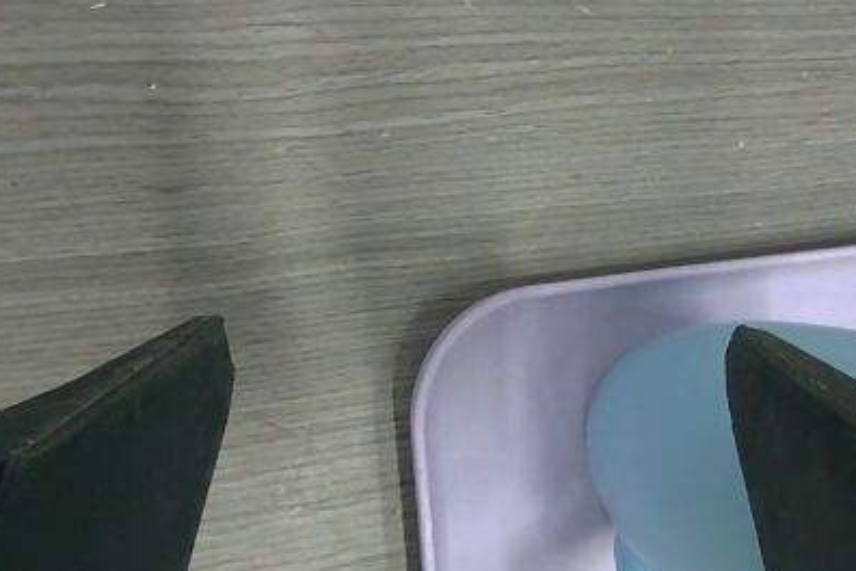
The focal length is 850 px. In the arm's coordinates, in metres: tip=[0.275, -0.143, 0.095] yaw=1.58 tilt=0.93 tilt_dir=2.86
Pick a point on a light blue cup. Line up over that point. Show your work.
Light blue cup: pixel (658, 433)
Going straight down, the gripper lands at: (371, 305)
Error right in the image ≈ 0.060 m
Error up in the image ≈ -0.029 m
Image right, in the arm's axes = (cos(yaw), sin(yaw)) = (cos(1.58), sin(1.58)) = (-0.009, 1.000)
Image up, in the arm's axes = (-sin(yaw), cos(yaw)) = (-1.000, -0.009)
Move = error right × image right + error up × image up = 0.060 × (-0.009, 1.000) + (-0.029) × (-1.000, -0.009) = (0.028, 0.060) m
New position = tip + move = (0.275, -0.143) + (0.028, 0.060) = (0.303, -0.083) m
Distance to move = √(0.028² + 0.060²) = 0.066 m
Already lined up (within 0.02 m)? 0.066 ≥ 0.02, so no
